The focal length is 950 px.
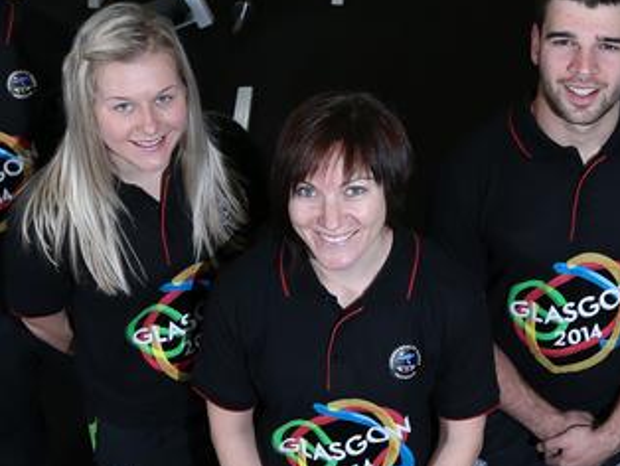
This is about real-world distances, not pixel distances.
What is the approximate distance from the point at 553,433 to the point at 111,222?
3.24 ft

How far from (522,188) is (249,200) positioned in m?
0.55

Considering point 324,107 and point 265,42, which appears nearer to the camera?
point 324,107

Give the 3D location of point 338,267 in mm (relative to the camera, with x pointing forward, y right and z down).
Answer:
(1550, 47, 57)

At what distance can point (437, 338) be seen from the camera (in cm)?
161

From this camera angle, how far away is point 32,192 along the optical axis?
1.79 metres

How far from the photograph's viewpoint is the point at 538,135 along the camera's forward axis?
174cm

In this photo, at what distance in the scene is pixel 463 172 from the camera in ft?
5.86

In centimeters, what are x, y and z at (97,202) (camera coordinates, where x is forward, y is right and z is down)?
(174, -38, -5)

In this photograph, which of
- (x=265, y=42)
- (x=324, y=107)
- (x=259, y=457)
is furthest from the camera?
(x=265, y=42)

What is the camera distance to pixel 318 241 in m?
1.52

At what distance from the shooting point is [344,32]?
5674 mm

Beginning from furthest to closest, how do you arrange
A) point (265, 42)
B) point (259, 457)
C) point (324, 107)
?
point (265, 42), point (259, 457), point (324, 107)

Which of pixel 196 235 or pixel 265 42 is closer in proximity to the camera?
pixel 196 235

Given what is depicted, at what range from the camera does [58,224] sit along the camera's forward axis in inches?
68.9

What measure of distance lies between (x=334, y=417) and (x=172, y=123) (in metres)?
0.60

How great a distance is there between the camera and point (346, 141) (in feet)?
4.88

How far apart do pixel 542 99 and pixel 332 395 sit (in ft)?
2.17

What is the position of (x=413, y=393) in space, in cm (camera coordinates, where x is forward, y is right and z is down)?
(166, 18, 29)

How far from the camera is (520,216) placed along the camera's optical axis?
175cm

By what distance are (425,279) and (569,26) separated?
19.8 inches

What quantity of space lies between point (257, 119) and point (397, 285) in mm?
3333

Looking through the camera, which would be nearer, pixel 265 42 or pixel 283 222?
pixel 283 222
